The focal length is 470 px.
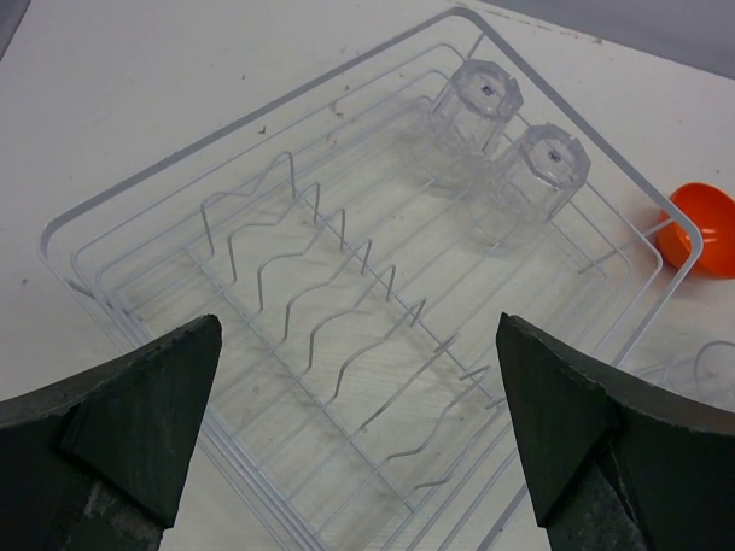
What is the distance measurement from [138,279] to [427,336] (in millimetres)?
247

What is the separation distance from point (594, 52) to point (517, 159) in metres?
0.364

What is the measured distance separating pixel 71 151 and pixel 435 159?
0.338 meters

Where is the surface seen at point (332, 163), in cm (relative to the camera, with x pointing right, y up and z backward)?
(-3.4, 11.1, -46.4)

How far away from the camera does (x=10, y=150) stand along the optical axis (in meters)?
0.394

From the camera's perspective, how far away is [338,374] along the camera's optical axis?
391 millimetres

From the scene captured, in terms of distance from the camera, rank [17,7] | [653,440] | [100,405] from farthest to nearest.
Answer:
[17,7] > [100,405] > [653,440]

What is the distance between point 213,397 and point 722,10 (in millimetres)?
800

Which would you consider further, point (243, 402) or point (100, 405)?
point (243, 402)

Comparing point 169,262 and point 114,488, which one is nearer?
point 114,488

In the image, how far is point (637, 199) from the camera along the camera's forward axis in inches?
21.57

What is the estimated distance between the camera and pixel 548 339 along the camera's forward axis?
0.120 metres

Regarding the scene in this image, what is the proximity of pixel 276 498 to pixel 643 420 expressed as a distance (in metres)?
0.329

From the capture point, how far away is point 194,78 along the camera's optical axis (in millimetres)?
462

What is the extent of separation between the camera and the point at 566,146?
398 millimetres

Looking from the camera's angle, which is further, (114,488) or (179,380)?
(179,380)

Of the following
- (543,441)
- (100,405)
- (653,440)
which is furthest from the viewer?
(543,441)

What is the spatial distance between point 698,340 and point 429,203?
329mm

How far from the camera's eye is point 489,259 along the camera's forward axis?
0.467 m

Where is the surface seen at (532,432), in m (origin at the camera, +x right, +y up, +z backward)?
(0.042, -0.040, -0.119)

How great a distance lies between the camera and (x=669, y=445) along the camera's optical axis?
6.3 centimetres

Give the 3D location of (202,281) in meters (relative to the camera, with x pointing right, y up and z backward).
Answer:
(-0.136, -0.005, -0.392)

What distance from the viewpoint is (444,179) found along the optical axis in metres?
0.490
